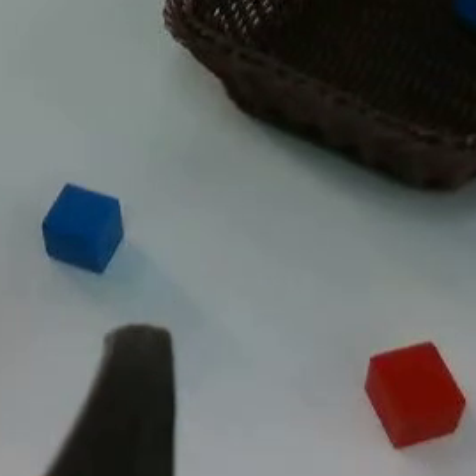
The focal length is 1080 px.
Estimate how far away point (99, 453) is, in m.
0.089
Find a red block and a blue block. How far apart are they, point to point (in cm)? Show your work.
Red block: at (416, 395), depth ≈ 44.4 cm
Blue block: at (82, 227), depth ≈ 50.8 cm
Offset across the image ≈ 15.2 cm
Depth offset = 50.8 − 44.4 = 6.4 cm
Total distance = √(offset across the image² + depth offset²) = √(15.2² + 6.4²) = 16.5 cm
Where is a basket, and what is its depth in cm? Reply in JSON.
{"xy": [324, 25], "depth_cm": 62.5}
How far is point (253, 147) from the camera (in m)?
0.578
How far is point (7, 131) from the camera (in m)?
0.593
